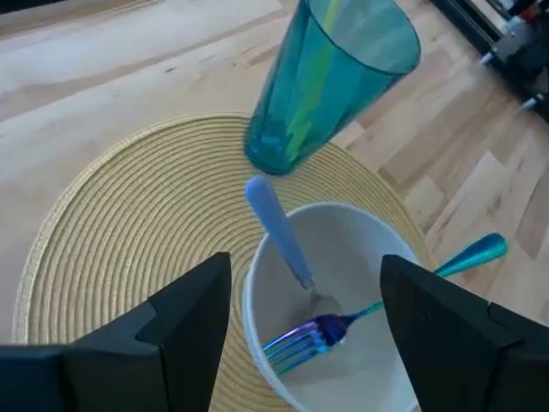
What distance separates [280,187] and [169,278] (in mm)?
150

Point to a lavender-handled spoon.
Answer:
(276, 220)

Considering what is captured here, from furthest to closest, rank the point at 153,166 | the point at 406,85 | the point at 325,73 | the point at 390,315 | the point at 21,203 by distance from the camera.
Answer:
the point at 406,85
the point at 153,166
the point at 21,203
the point at 325,73
the point at 390,315

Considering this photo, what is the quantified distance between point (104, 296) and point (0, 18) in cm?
28.6

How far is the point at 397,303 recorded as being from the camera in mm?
96

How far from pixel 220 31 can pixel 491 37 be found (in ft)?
1.962

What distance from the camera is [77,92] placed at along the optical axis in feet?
1.153

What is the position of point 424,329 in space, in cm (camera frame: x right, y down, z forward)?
(3.4, 2.8, 8.2)

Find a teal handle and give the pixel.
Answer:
(463, 252)

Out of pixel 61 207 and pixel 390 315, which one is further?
pixel 61 207

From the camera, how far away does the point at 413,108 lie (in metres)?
0.563

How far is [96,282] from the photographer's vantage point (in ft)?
0.943

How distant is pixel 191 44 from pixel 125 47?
0.252ft

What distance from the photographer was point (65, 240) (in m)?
0.290

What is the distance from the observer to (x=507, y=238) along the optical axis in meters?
0.517

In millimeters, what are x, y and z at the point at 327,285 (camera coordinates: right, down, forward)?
(51, 77, 357)

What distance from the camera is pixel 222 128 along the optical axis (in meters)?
0.397

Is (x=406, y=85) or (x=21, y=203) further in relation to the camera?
(x=406, y=85)

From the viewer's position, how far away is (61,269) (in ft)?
0.922
